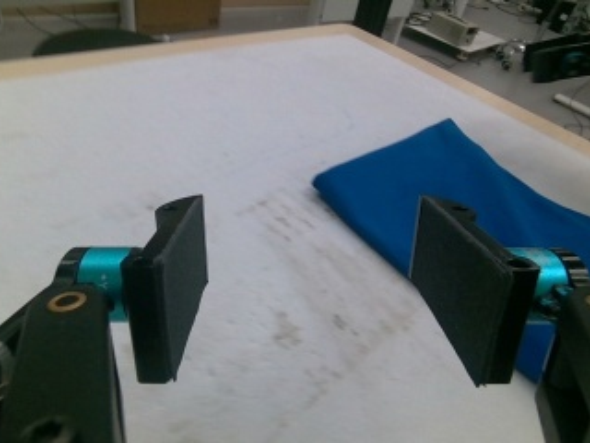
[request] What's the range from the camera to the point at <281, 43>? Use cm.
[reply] 51.8cm.
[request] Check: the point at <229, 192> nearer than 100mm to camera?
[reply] no
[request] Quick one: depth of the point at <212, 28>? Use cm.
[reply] Around 225.4cm.
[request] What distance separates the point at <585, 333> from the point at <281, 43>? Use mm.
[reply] I get 522mm.
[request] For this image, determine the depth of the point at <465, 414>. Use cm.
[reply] About 19.8cm from the camera.
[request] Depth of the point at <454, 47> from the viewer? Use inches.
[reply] It's 102.0in away.
